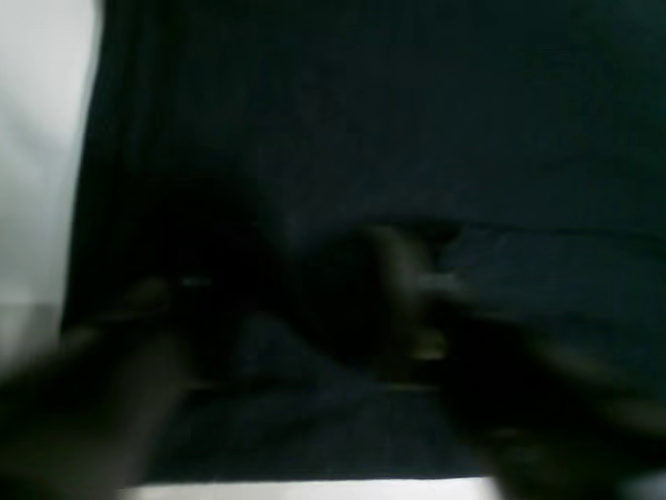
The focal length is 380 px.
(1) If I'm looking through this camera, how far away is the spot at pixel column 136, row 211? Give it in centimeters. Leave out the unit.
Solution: 12.2
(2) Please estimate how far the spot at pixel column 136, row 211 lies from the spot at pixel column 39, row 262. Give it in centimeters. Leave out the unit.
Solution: 4.6
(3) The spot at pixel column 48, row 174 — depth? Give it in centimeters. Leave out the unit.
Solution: 13.2
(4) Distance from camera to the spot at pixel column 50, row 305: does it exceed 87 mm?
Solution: Yep.
